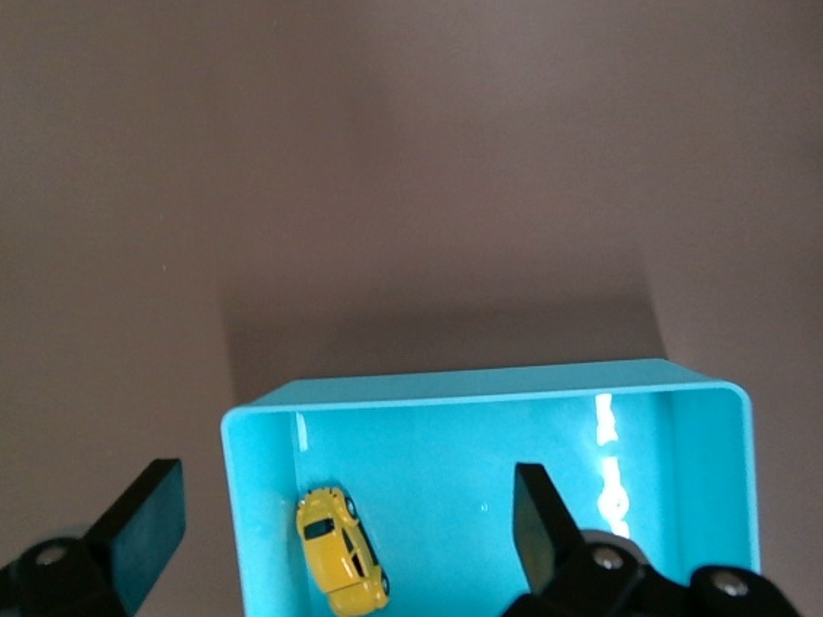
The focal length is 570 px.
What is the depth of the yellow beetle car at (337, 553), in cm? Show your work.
Actual span ≈ 4.8 cm
Edge pixels: (310, 566), (367, 540)
Span in pixels = √((367 - 310)² + (566 - 540)²) = 63 px
Distance = focal length · actual span / span in pixels = 570 · 4.8 / 63 = 43.4 cm
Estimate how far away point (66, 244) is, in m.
0.48
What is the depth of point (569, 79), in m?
0.42
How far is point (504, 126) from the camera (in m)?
0.43
